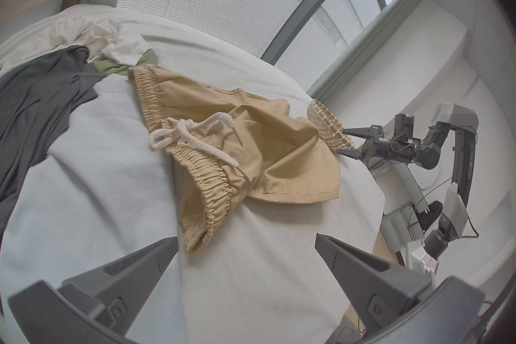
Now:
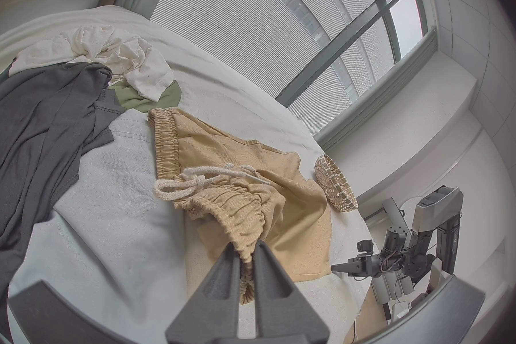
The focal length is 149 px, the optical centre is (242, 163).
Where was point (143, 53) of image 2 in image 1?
[114, 29]
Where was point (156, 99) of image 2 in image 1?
[134, 64]
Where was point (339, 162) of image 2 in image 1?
[335, 112]
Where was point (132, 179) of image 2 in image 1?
[117, 122]
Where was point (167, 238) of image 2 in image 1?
[155, 169]
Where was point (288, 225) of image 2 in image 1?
[282, 157]
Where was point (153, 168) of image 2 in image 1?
[138, 115]
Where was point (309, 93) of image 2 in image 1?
[295, 47]
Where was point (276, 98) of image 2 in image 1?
[261, 56]
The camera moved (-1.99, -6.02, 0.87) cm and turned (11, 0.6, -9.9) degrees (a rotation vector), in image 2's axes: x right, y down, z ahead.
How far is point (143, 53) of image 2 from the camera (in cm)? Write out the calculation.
Same point in image 1: (114, 29)
Lens distortion: too large to triangulate
Estimated depth ≈ 21.4 cm
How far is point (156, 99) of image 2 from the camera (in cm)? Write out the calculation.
Same point in image 1: (134, 64)
Lens distortion: too large to triangulate
Estimated depth ≈ 23.1 cm
